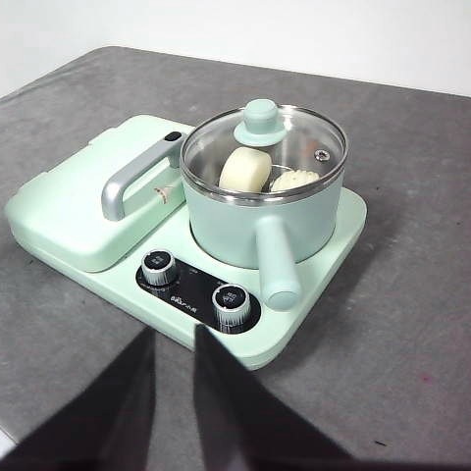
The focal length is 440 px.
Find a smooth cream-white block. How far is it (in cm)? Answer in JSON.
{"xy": [246, 169], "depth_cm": 44.4}
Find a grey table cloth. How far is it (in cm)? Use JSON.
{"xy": [379, 367], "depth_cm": 39.6}
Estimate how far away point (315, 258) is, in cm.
43.0
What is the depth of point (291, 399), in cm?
38.6
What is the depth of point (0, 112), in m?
0.931
